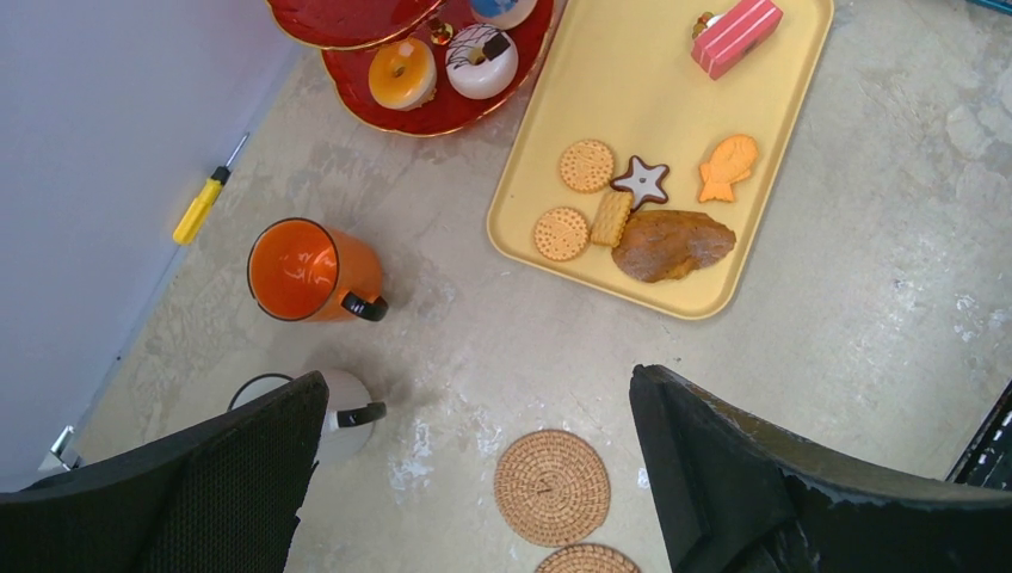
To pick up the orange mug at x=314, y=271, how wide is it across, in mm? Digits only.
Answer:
113
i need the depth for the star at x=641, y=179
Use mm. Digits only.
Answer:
444
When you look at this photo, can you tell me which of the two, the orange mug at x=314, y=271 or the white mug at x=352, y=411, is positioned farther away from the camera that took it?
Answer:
orange mug
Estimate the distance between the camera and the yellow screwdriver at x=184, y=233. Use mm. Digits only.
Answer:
557
